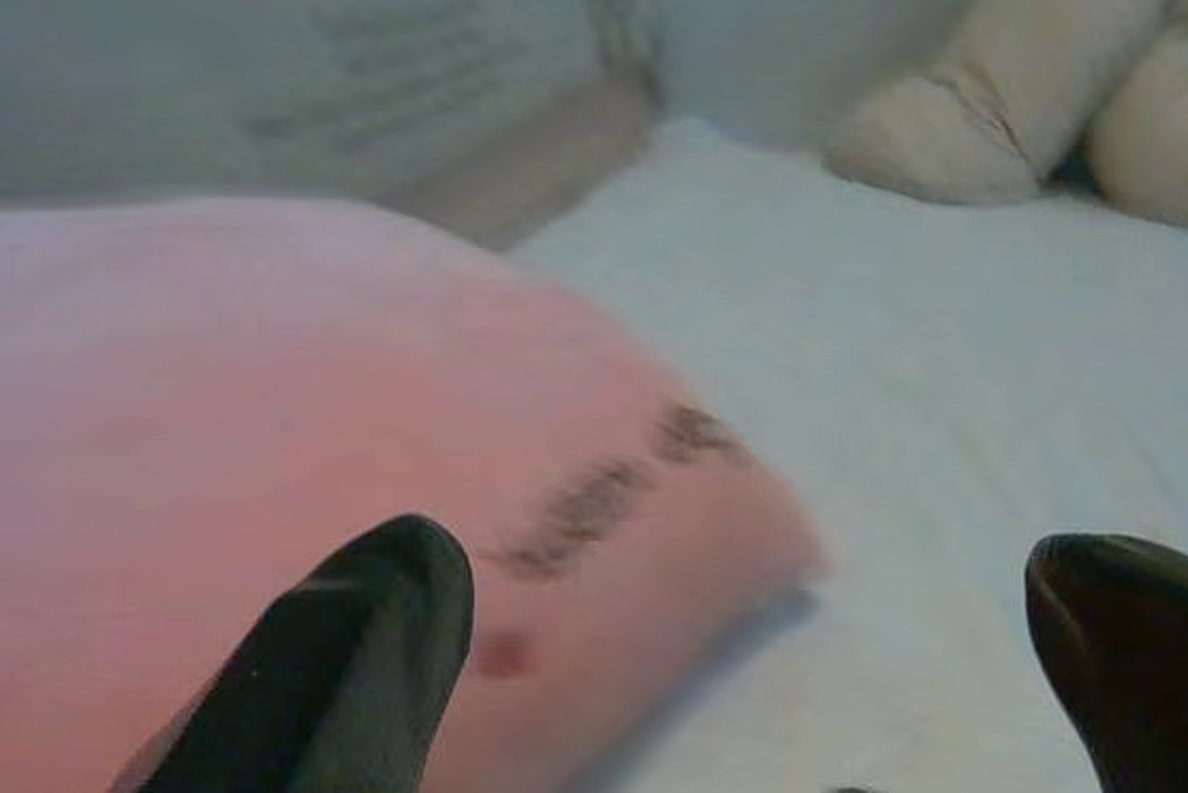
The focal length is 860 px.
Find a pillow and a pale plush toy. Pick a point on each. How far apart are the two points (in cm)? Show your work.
Pillow: pixel (979, 129), depth ≈ 87.3 cm
Pale plush toy: pixel (1056, 60), depth ≈ 85.4 cm
Difference across the image ≈ 9.3 cm
Depth difference = 87.3 − 85.4 = 1.9 cm
Total distance = √(difference across the image² + depth difference²) = √(9.3² + 1.9²) = 9.5 cm
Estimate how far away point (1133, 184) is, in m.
0.887
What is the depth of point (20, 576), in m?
0.165
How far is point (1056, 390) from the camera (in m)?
0.538
